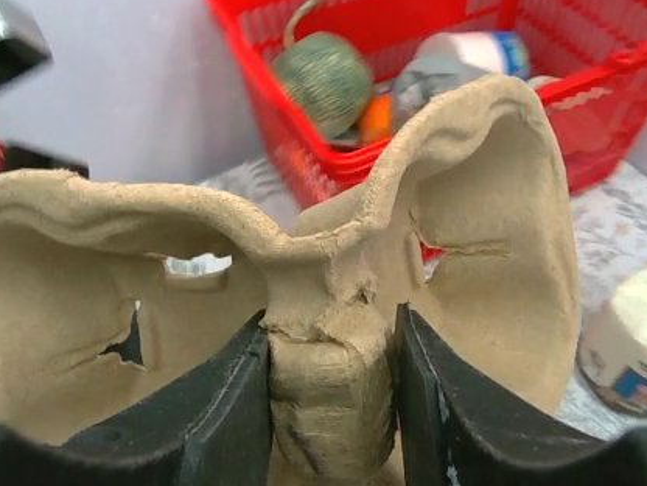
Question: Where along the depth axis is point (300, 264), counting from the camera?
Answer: 0.125 metres from the camera.

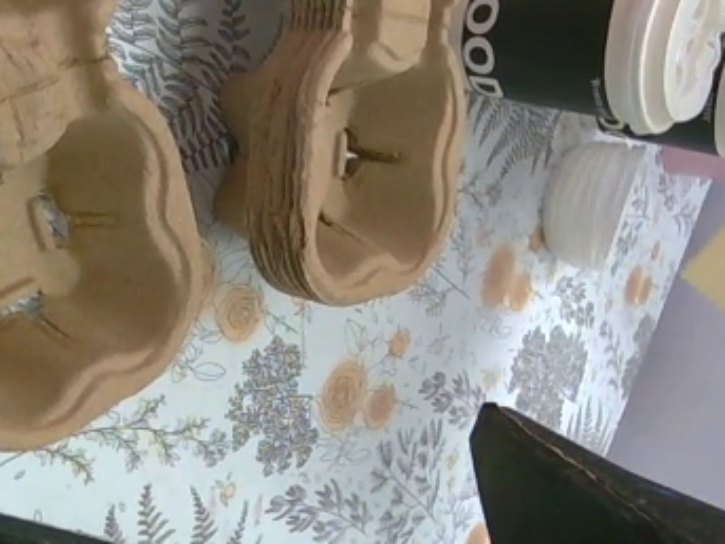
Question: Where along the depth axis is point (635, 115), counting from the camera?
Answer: 0.416 metres from the camera.

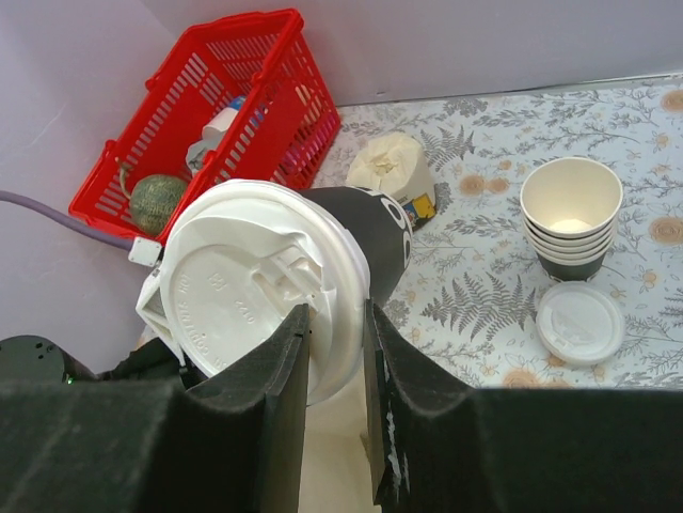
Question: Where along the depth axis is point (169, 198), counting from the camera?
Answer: 0.750 metres from the camera.

